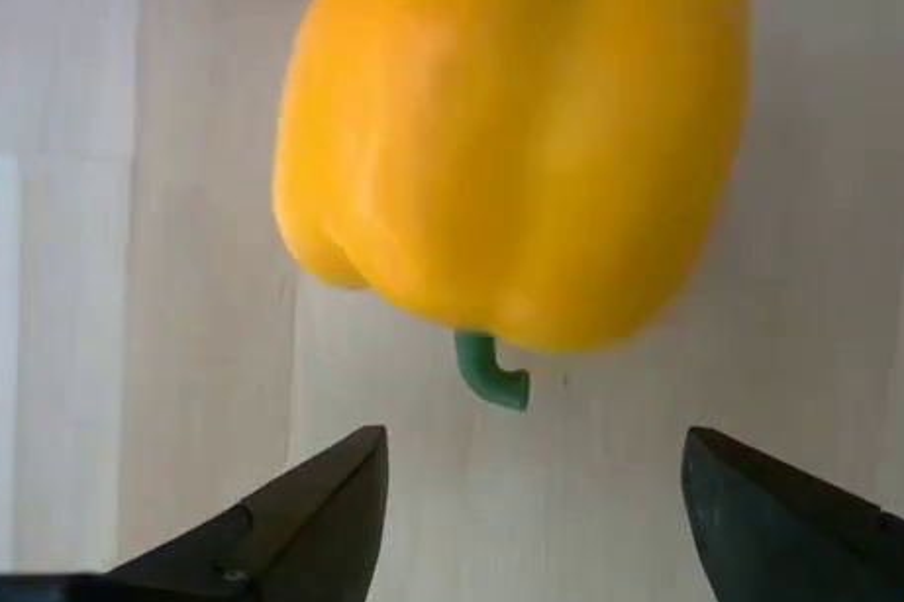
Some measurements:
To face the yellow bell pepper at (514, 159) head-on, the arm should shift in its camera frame up.
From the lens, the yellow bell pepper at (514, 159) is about 7.6 cm away.
